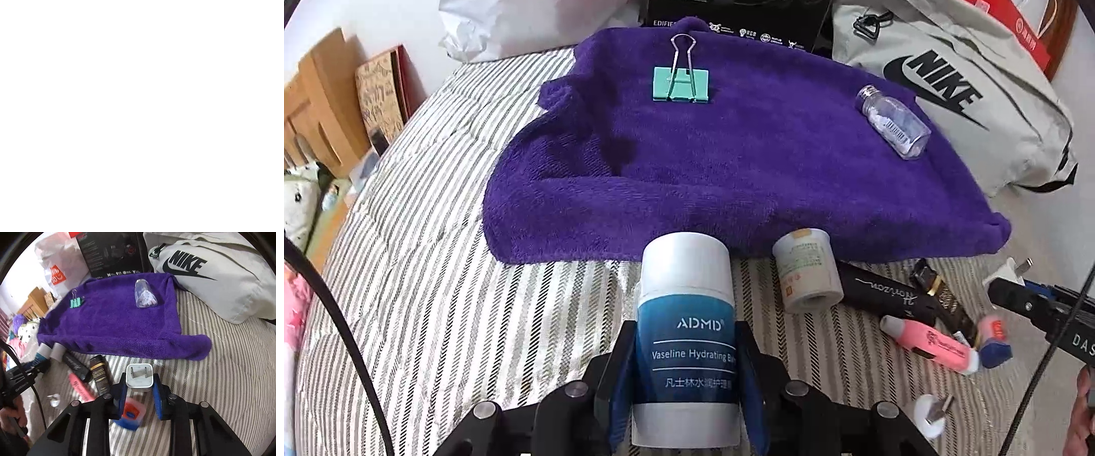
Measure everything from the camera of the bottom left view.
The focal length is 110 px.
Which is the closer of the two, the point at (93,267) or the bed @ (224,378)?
I'd say the bed @ (224,378).
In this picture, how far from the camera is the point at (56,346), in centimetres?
I'd say 15.7 centimetres.
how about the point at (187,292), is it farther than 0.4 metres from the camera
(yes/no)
No.
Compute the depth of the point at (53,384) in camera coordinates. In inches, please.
The camera is 5.7 inches from the point at (53,384).
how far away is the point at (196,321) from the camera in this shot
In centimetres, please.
16.5 centimetres or so.
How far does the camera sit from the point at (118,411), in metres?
Close to 0.064 metres.
